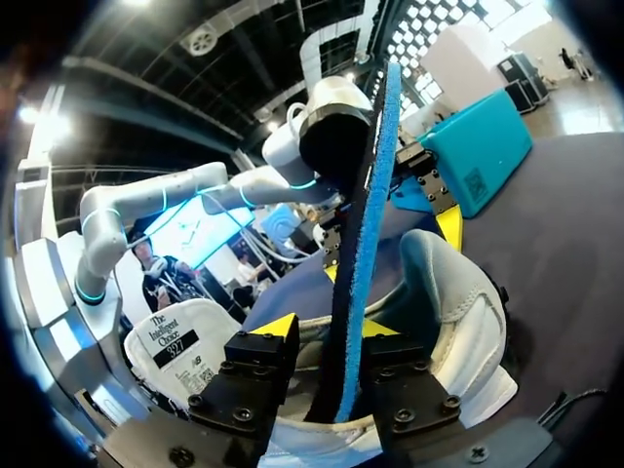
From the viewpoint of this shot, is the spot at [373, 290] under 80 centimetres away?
yes
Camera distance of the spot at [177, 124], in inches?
148.7 inches
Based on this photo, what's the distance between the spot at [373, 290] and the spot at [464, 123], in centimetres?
31.2 centimetres
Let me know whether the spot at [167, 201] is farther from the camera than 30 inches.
no
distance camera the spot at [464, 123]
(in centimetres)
23.1 centimetres
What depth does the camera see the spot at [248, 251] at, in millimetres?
4074 millimetres
